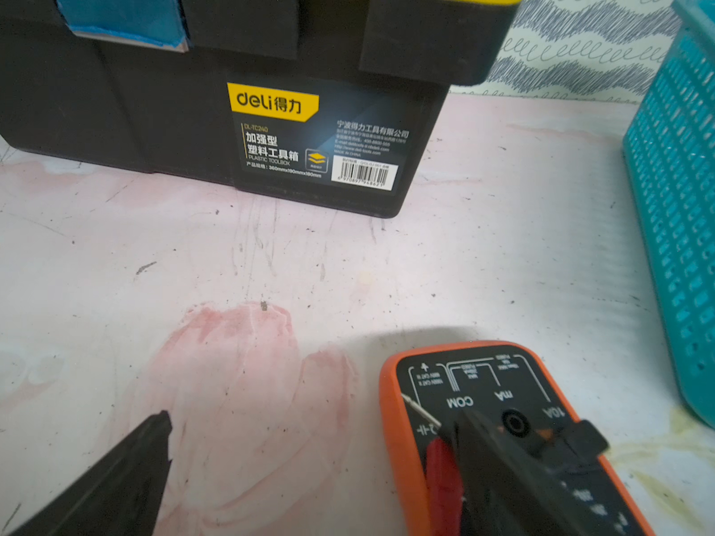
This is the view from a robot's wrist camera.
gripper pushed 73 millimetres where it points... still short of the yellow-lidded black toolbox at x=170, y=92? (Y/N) Y
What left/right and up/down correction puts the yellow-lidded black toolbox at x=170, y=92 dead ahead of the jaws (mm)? Left by 88 millimetres, then up by 91 millimetres
